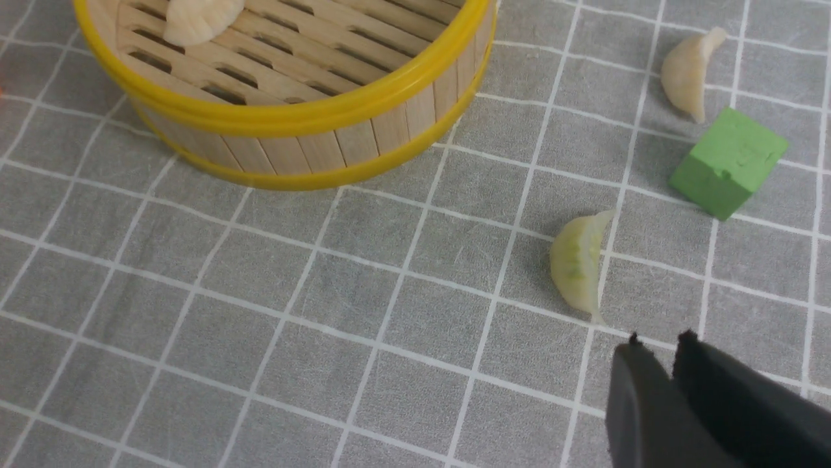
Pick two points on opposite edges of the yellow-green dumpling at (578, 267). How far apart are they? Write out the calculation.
True span: about 4.6 cm
Edges: (575, 309), (583, 216)
Apparent span = sqrt((583 - 575)^2 + (309 - 216)^2) = 93 px
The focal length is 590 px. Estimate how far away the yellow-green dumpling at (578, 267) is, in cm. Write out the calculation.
Depth = focal length * true span / apparent span = 590 * 4.6 / 93 = 29.2 cm
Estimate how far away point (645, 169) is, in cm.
32.2
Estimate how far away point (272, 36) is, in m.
0.343
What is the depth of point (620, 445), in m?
0.086
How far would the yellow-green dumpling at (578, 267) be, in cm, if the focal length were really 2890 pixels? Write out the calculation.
Depth = focal length * true span / apparent span = 2890 * 4.6 / 93 = 142.9 cm
